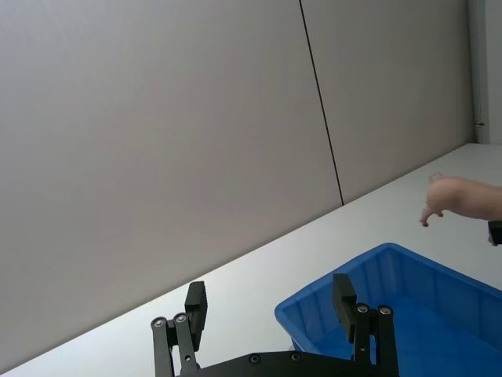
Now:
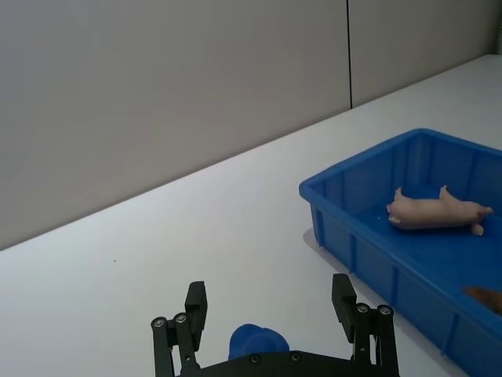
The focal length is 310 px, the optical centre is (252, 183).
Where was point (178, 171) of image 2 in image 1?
[181, 279]
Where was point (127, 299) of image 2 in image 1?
out of view
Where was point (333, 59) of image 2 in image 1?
[319, 165]
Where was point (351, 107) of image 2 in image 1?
[343, 203]
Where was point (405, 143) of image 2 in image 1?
[374, 258]
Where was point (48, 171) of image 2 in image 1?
[64, 289]
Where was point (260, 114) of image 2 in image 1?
[255, 220]
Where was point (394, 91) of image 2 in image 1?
[384, 184]
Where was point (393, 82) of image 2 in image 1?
[380, 177]
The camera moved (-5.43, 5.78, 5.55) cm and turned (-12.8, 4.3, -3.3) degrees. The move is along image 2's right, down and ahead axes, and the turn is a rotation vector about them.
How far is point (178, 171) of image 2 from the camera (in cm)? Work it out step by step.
Same point in image 1: (181, 279)
Lens distortion: small
Corrected for the turn = (181, 279) rotated by (12.8, -4.3, 3.3) degrees = (156, 203)
Shift in y = 203 - 171 = 32 px
Pixels from centre = 203 - 183 = 20 px
Depth = (focal length * move down - pixels from centre * move ahead) / shift = (310 * 5.78 - 20 * 5.55) / 32 = (1791.8 - 111) / 32 = 1680.8 / 32 = 52.5 cm
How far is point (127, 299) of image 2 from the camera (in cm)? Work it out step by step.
Same point in image 1: out of view, so can't triangulate
Depth by eye ≈ 32.2 cm
